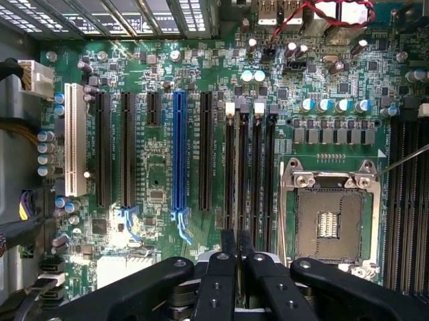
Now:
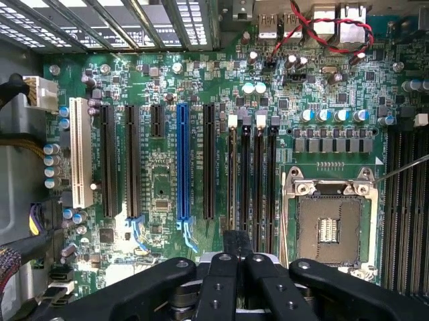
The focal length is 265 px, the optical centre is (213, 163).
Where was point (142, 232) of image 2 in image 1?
[135, 223]
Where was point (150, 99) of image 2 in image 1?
[147, 87]
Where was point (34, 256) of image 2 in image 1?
[21, 241]
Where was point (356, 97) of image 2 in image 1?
[358, 87]
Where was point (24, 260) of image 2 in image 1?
[9, 244]
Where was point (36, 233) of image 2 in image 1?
[25, 218]
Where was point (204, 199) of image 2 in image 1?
[199, 190]
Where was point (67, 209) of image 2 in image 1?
[59, 198]
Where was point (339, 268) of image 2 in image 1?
[339, 265]
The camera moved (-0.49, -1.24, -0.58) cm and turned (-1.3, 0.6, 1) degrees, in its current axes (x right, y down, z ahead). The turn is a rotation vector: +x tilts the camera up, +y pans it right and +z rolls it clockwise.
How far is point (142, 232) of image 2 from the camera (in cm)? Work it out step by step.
In image 1: (135, 223)
Lens distortion: small
Without the rotation = (135, 223) rotated by (1.3, -0.6, -1) degrees = (133, 218)
Parallax in y = 218 - 232 = -14 px
Pixels from centre = 218 - 163 = 55 px
Depth = (focal length × move down - pixels from centre × move ahead) / parallax = (265 × (-1.24) - 55 × (-0.58)) / (-14) = (-328.6 - (-31.9)) / (-14) = -296.7 / (-14) = 21.2 cm
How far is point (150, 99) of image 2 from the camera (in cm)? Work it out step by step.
In image 1: (147, 87)
Lens distortion: small
Without the rotation = (147, 87) rotated by (1.3, -0.6, -1) degrees = (142, 81)
Parallax in y = 81 - 99 = -18 px
Pixels from centre = 81 - 163 = -82 px
Depth = (focal length × move down - pixels from centre × move ahead) / parallax = (265 × (-1.24) - (-82) × (-0.58)) / (-18) = (-328.6 - 47.56) / (-18) = -376.16 / (-18) = 20.9 cm
